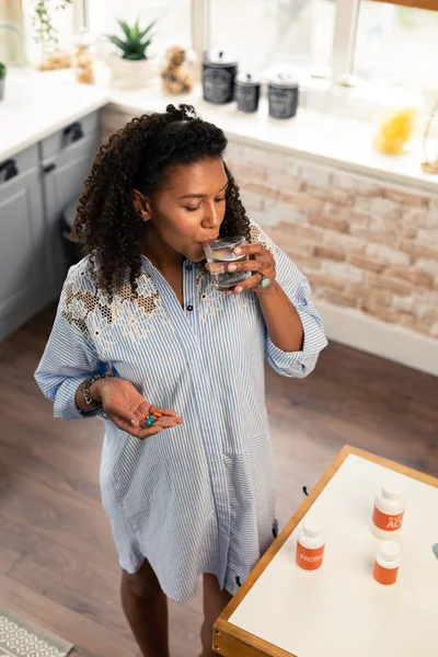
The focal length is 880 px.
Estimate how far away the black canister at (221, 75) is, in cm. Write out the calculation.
Edge pixels: (219, 51), (219, 105)
True span ~ 22.1 cm
Span in pixels = 105 - 51 = 54 px
Depth = focal length * true span / span in pixels = 880 * 22.1 / 54 = 360.1 cm
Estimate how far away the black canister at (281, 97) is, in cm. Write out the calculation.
Edge pixels: (281, 74), (281, 120)
True span ~ 18.2 cm
Span in pixels = 120 - 74 = 46 px
Depth = focal length * true span / span in pixels = 880 * 18.2 / 46 = 348.2 cm
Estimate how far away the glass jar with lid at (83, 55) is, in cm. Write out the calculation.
Edge pixels: (82, 33), (85, 84)
True span ~ 21.8 cm
Span in pixels = sqrt((85 - 82)**2 + (84 - 33)**2) = 51 px
Depth = focal length * true span / span in pixels = 880 * 21.8 / 51 = 376.2 cm
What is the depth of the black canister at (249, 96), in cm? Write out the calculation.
Edge pixels: (248, 73), (246, 113)
True span ~ 16.2 cm
Span in pixels = sqrt((248 - 246)**2 + (113 - 73)**2) = 40 px
Depth = focal length * true span / span in pixels = 880 * 16.2 / 40 = 356.4 cm
